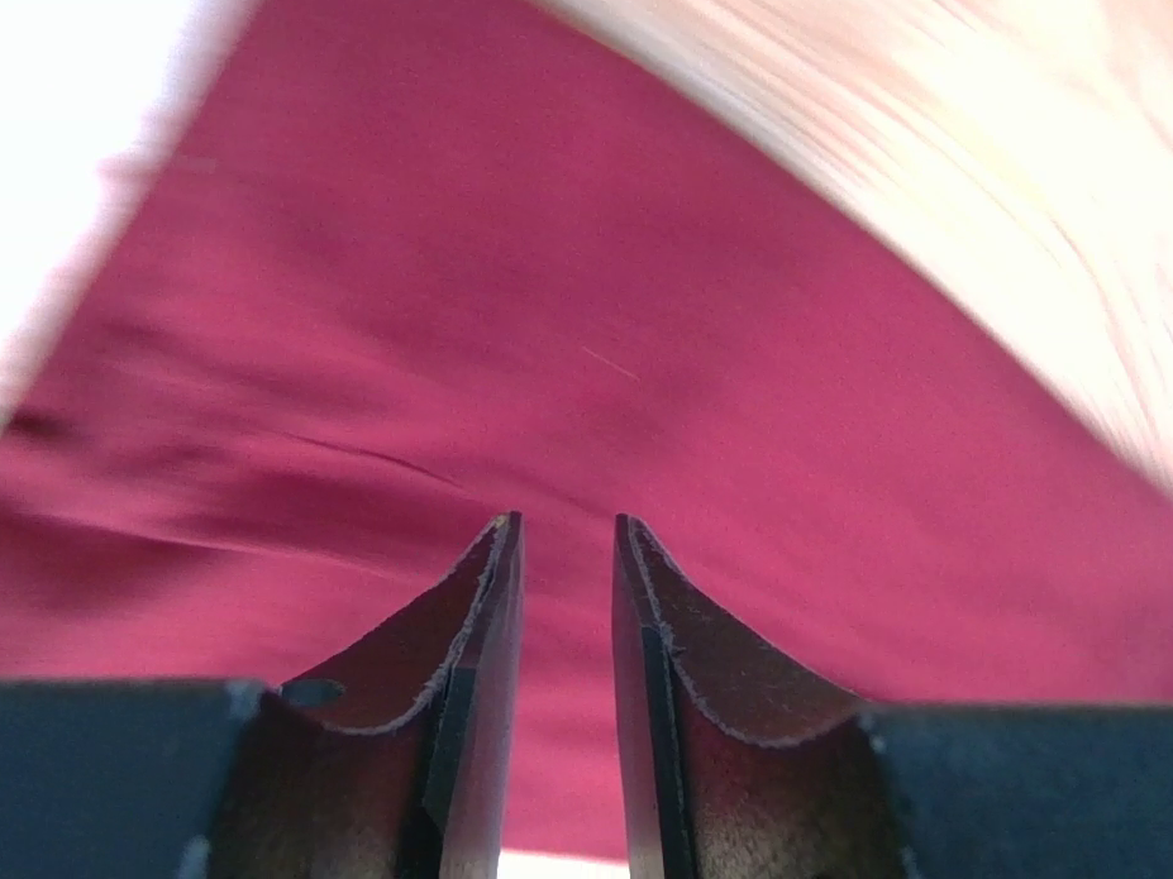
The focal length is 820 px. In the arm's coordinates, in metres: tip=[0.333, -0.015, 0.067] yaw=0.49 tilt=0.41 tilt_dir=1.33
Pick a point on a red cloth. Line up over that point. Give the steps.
Red cloth: pixel (473, 299)
Going straight down, the gripper lands at: (500, 377)
Error right in the image ~ -0.006 m
Error up in the image ~ 0.021 m
Image right, in the arm's axes = (cos(yaw), sin(yaw)) = (cos(0.49), sin(0.49)) = (0.882, 0.471)
Image up, in the arm's axes = (-sin(yaw), cos(yaw)) = (-0.471, 0.882)
Move = error right * image right + error up * image up = -0.006 * (0.882, 0.471) + 0.021 * (-0.471, 0.882) = (-0.015, 0.016) m
New position = tip + move = (0.333, -0.015) + (-0.015, 0.016) = (0.318, 0.001) m
Distance to move = sqrt((-0.015)**2 + 0.016**2) = 0.022 m
Already lined up (within 0.02 m)? 0.022 >= 0.02, so no
